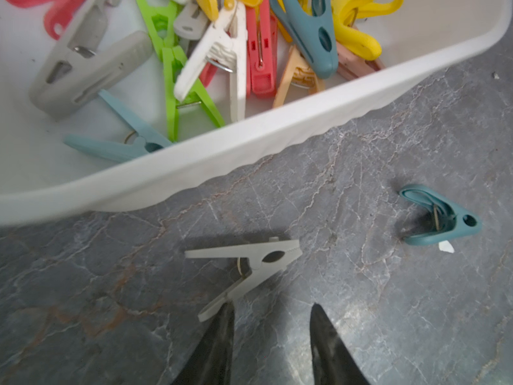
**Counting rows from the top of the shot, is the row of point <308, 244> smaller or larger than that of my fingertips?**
Smaller.

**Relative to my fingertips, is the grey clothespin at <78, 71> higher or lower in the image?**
Higher.

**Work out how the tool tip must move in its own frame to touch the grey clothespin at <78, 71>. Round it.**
9 centimeters to the left, 9 centimeters up and 5 centimeters forward.

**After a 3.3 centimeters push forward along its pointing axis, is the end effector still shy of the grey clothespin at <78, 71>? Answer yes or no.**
Yes.

